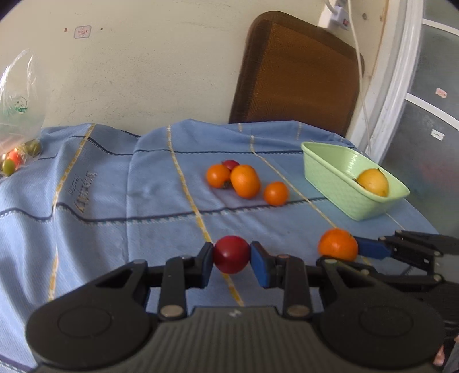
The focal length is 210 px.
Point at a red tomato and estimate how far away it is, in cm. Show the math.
Location: (231, 250)
Endpoints: (231, 235), (231, 273)
Size in pixels = 273 - 235 = 38 px
Actual size: about 2.6 cm
Distance from the camera = focal length * actual size / size in pixels = 210 * 2.6 / 38 = 14.4 cm
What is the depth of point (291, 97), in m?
0.430
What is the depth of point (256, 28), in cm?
30.2
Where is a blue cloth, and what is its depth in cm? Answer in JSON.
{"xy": [123, 206], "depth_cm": 19.9}
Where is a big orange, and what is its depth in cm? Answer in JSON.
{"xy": [337, 242], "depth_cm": 15.7}
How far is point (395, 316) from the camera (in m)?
0.046
